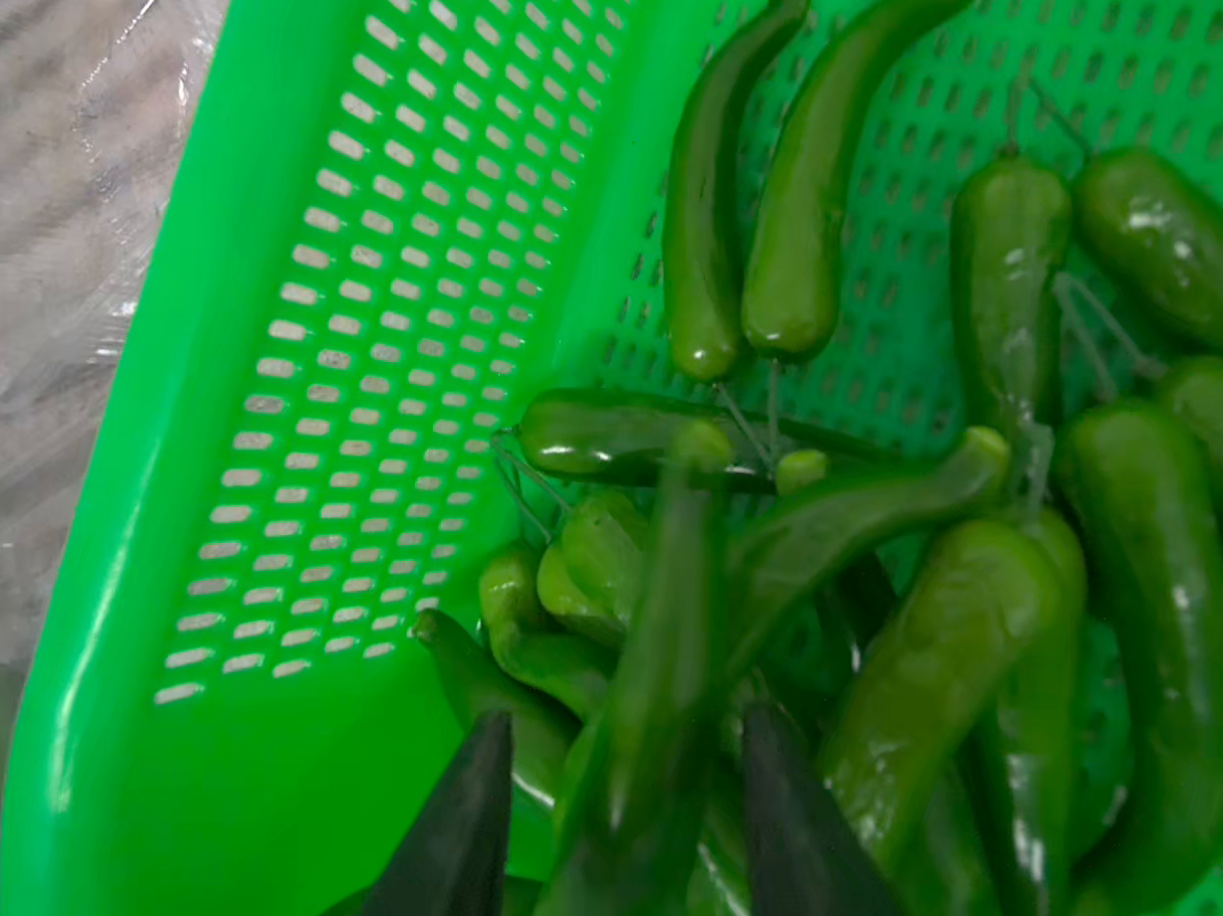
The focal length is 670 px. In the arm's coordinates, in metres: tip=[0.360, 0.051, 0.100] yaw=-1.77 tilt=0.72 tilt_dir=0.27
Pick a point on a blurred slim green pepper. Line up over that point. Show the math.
Blurred slim green pepper: at (666, 588)
Going straight down, the gripper lands at: (628, 755)
Error right in the picture ≈ 0.004 m
Error up in the picture ≈ 0.021 m
Picture right, in the arm's axes = (cos(yaw), sin(yaw)) = (cos(-1.77), sin(-1.77)) = (-0.198, -0.980)
Picture up, in the arm's axes = (-sin(yaw), cos(yaw)) = (0.980, -0.198)
Move = error right × picture right + error up × picture up = 0.004 × (-0.198, -0.980) + 0.021 × (0.980, -0.198) = (0.020, -0.008) m
New position = tip + move = (0.360, 0.051) + (0.020, -0.008) = (0.380, 0.043) m
Distance to move = √(0.020² + (-0.008)²) = 0.022 m
Lined up to begin with (within 0.02 m)? 0.022 ≥ 0.02, so no
